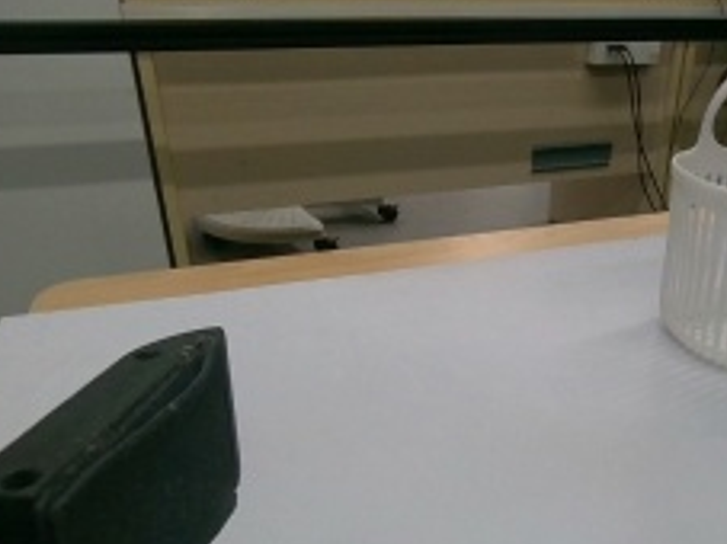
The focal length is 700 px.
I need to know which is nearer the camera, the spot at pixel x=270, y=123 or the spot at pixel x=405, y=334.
the spot at pixel x=405, y=334
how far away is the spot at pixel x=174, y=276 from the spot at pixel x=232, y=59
0.93 m
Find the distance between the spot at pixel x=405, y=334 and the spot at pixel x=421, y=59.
1.16 m
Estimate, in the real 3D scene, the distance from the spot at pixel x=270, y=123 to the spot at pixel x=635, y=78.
0.82 m
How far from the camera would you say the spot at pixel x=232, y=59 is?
1.37 m
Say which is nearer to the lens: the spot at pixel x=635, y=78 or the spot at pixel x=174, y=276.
the spot at pixel x=174, y=276
